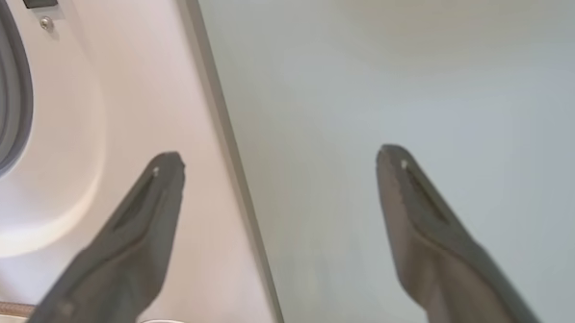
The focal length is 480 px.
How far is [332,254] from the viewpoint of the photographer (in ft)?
1.21

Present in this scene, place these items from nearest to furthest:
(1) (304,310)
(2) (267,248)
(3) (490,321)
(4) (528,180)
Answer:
(3) (490,321), (4) (528,180), (2) (267,248), (1) (304,310)

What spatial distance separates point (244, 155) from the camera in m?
0.31

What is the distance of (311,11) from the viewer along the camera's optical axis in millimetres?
237

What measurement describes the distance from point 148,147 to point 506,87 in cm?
22.5

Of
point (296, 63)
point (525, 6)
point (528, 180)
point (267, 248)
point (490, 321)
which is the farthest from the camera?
point (267, 248)

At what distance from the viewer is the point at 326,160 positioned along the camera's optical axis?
0.30 meters

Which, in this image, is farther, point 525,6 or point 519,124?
point 519,124

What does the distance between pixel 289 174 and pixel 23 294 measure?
345mm

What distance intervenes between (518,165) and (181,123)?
21.0cm

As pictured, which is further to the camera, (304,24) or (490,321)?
(304,24)

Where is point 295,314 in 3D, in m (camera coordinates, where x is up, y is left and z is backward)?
(-0.135, -0.006, -0.431)

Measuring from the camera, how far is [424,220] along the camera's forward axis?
83mm

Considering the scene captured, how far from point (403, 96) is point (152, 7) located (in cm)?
14.8

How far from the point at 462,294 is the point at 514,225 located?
280mm

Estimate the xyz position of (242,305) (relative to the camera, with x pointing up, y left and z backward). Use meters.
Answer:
(-0.128, 0.041, -0.434)

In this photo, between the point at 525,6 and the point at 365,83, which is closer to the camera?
the point at 525,6

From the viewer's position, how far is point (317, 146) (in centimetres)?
29.9

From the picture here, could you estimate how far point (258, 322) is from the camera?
0.45 metres

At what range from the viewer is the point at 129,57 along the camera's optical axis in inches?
10.65

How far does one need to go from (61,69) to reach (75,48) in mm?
25

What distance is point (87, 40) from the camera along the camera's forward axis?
0.27 metres

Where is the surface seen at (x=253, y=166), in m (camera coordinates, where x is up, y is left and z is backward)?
(-0.004, 0.023, -0.317)
